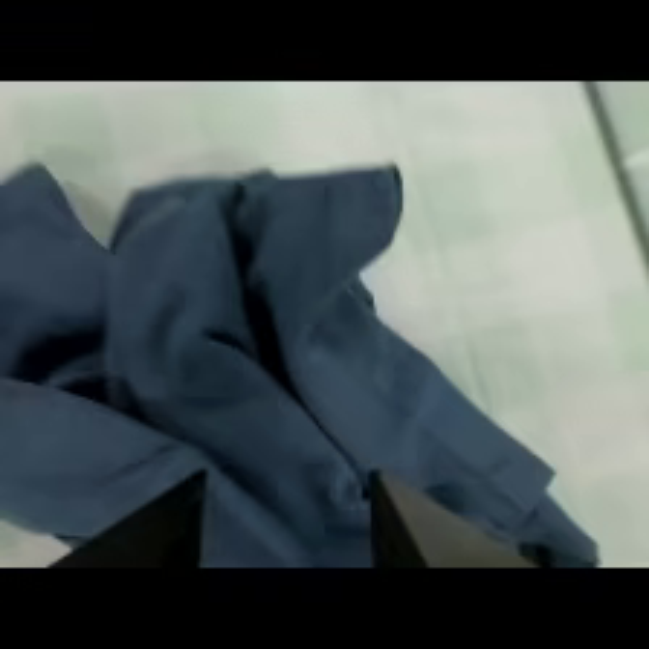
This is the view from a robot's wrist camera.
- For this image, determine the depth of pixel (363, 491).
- approximately 0.28 meters
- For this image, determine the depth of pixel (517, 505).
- approximately 0.29 meters
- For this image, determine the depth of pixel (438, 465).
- approximately 0.29 meters
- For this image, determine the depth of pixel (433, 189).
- approximately 0.31 meters
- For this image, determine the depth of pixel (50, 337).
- approximately 0.28 meters
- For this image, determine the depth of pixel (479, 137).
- approximately 0.32 meters
